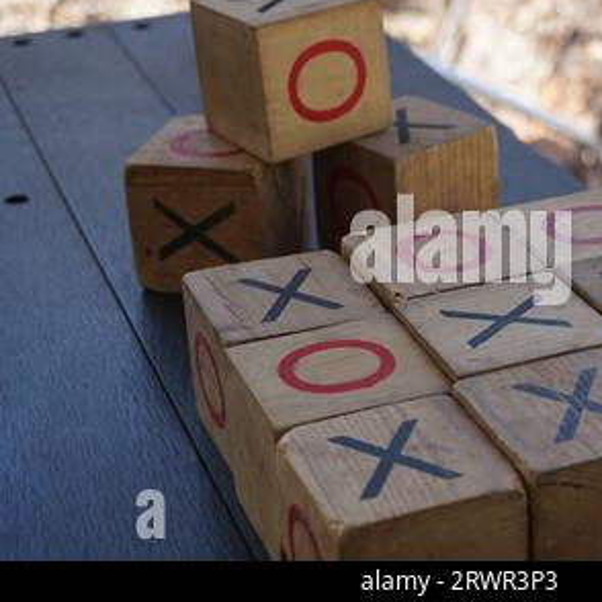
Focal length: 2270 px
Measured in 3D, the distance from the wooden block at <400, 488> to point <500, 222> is 281 millimeters.
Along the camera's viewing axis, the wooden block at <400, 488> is 1002 millimeters out.
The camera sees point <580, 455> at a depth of 1018 millimeters.
